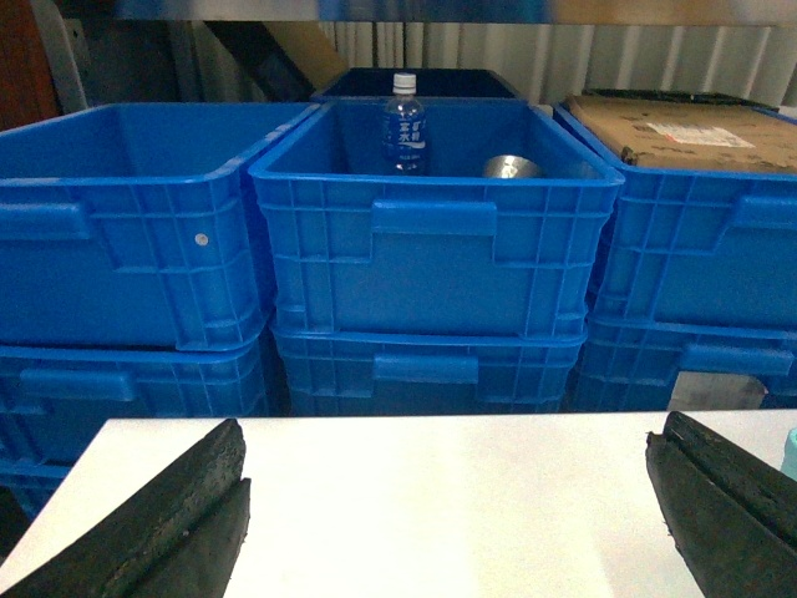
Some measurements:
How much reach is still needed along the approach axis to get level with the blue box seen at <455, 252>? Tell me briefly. Roughly 0.333m.
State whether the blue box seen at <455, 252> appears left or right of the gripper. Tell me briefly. right
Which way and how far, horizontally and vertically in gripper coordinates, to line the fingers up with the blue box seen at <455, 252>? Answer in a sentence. Shift 0.032m right and 0.111m down.
